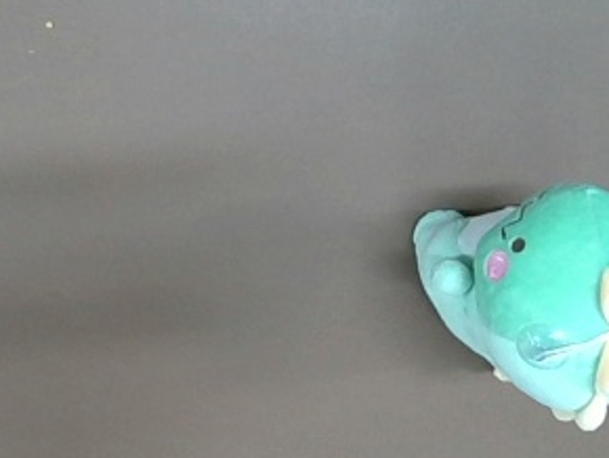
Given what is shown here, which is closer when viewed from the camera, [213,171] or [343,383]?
[213,171]

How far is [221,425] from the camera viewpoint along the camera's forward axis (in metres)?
0.618

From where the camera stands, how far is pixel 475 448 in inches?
25.17

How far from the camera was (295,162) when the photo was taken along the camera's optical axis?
0.576m

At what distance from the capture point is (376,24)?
0.559 m

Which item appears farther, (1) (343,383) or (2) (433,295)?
(1) (343,383)

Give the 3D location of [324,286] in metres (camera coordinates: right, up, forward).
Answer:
(0.013, -0.042, 0.599)

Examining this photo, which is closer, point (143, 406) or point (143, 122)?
point (143, 122)

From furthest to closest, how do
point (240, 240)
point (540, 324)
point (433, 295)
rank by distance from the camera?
point (240, 240) > point (433, 295) > point (540, 324)

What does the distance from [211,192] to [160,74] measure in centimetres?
8.9

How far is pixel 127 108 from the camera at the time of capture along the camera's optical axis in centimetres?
55.7

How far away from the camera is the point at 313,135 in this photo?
573 mm

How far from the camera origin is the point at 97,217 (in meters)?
0.572

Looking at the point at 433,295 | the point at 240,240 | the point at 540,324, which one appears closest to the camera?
the point at 540,324

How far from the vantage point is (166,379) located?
605 millimetres

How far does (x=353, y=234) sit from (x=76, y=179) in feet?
0.661

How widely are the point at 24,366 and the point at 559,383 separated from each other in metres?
0.376

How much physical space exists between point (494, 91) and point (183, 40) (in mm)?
216

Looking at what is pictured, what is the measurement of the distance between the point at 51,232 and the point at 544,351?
340mm

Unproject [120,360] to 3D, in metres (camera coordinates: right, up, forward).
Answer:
(-0.138, -0.099, 0.598)

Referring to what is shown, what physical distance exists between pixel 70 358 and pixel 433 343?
0.891 ft

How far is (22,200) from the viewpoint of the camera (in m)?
0.564

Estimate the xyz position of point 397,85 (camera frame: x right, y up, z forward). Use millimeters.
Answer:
(63, 98, 570)
